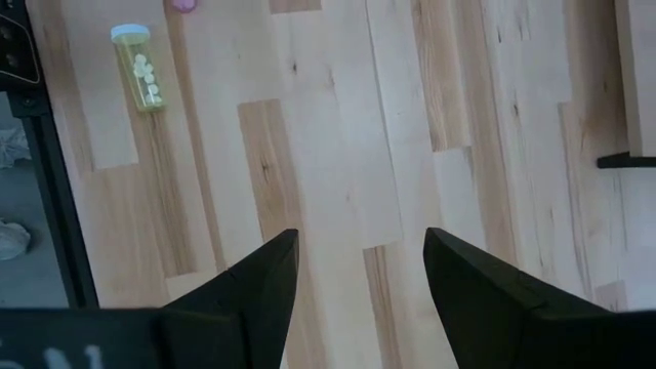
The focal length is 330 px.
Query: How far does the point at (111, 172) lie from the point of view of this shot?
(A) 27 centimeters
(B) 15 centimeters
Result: A
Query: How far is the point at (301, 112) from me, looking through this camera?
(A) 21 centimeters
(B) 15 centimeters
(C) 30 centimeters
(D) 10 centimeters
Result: C
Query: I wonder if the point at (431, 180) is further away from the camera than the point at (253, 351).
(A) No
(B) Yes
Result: B
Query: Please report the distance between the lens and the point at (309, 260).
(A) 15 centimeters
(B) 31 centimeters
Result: B
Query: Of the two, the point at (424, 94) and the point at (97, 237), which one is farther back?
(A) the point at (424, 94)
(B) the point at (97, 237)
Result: A
